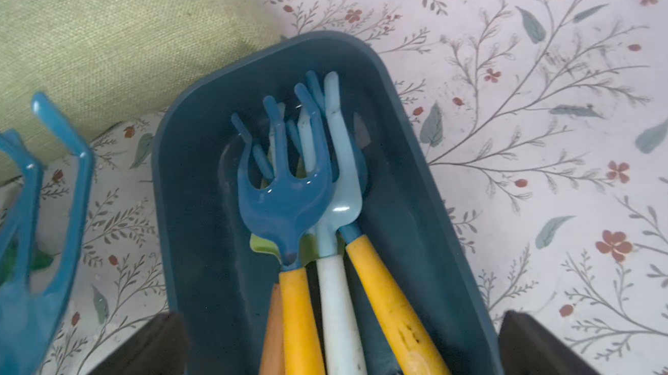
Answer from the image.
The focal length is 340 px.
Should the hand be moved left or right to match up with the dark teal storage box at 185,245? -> Left
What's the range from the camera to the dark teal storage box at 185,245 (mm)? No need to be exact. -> Approximately 220 millimetres
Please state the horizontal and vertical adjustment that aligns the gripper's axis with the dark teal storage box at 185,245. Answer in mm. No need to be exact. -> Left 103 millimetres; down 67 millimetres
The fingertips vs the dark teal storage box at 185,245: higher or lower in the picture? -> Lower
